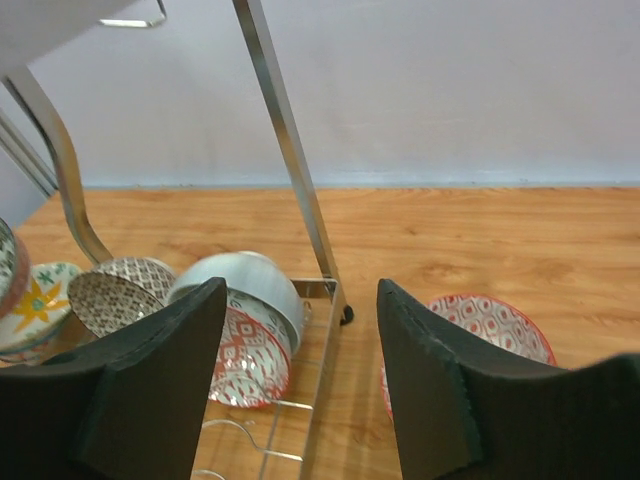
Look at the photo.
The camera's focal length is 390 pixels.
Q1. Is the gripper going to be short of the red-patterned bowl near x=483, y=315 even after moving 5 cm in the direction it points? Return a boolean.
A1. True

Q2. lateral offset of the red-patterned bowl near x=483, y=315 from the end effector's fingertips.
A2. 13.5 cm right.

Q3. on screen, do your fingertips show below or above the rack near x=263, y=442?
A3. Above.

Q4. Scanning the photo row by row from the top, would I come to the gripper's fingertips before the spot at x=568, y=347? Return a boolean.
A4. True.

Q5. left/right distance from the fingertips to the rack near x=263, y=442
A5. 4.2 cm left.

